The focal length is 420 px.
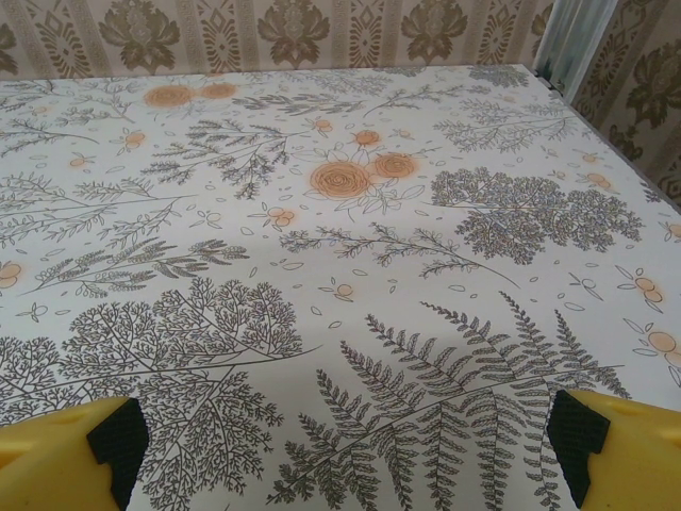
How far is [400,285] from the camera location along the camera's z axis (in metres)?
0.22

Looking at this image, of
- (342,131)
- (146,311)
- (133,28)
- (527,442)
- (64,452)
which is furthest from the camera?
(133,28)

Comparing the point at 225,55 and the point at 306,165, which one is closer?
the point at 306,165

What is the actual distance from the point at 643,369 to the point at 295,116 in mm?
280

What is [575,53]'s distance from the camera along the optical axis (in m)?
0.42

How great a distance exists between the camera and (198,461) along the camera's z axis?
6.16 inches

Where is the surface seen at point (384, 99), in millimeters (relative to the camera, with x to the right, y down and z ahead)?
(35, -134, 357)

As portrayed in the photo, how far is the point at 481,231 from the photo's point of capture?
249mm

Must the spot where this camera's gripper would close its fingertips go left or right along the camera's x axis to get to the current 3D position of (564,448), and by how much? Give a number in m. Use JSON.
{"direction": "right", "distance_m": 0.047}

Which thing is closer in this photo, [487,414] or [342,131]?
[487,414]

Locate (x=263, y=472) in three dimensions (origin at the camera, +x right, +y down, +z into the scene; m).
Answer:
(-0.030, 0.081, 0.155)

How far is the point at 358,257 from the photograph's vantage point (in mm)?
231

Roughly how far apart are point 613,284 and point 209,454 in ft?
0.71

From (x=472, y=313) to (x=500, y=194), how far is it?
0.341 feet

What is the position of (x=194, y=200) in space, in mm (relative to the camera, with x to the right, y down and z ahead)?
(-93, -34, 258)

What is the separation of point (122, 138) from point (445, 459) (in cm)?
29.7

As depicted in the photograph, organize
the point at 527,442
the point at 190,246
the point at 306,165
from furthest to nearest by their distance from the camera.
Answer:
the point at 306,165 → the point at 190,246 → the point at 527,442

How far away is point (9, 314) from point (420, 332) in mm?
198

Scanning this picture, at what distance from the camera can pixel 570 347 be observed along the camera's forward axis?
19.6 centimetres

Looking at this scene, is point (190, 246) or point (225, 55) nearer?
point (190, 246)

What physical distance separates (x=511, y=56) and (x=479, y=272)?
13.17 inches

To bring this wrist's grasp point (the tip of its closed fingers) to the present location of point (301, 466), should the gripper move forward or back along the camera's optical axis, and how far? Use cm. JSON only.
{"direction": "forward", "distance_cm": 6.3}

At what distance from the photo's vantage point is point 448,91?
0.37m

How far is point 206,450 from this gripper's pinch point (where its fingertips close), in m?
0.09

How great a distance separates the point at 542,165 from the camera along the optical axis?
299 millimetres

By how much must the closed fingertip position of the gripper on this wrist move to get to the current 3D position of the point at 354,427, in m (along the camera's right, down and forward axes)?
(0.003, 0.034, 0.074)

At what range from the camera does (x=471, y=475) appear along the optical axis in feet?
0.51
